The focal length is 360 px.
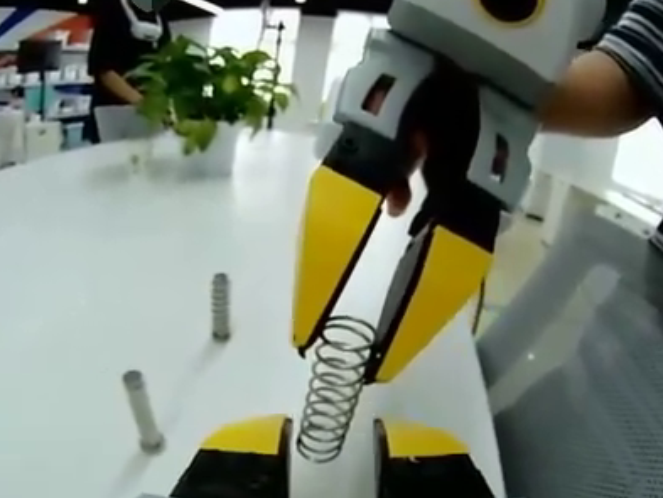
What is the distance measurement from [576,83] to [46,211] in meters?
0.755

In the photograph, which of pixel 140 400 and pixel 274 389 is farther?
pixel 274 389

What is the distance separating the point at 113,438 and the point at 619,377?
33.1cm

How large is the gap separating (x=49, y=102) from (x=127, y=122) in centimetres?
324.5

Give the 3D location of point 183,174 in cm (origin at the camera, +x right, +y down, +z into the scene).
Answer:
(-35.0, -17.5, 78.1)

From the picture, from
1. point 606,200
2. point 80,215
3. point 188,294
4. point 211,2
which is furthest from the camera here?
point 211,2

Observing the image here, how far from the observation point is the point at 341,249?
92 millimetres

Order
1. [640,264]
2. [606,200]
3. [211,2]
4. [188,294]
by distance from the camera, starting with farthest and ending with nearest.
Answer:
[211,2] > [606,200] > [188,294] > [640,264]

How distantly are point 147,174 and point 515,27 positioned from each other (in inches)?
32.39

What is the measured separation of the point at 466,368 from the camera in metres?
0.280

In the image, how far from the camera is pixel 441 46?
0.128 metres

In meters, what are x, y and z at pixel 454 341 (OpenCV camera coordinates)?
(0.116, 0.088, 0.316)

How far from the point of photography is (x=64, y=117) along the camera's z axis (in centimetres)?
349.1

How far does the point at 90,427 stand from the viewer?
16.7cm

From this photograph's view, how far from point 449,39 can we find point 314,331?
0.123 metres

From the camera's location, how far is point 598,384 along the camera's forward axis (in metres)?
0.191

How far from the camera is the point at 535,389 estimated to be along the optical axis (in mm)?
248

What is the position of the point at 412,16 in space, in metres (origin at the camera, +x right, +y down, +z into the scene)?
(0.032, -0.094, 0.119)

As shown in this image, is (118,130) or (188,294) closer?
(188,294)

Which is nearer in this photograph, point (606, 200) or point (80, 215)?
point (80, 215)

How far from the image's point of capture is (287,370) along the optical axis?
257 millimetres

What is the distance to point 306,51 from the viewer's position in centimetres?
443.6

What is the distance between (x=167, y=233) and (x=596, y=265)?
499mm
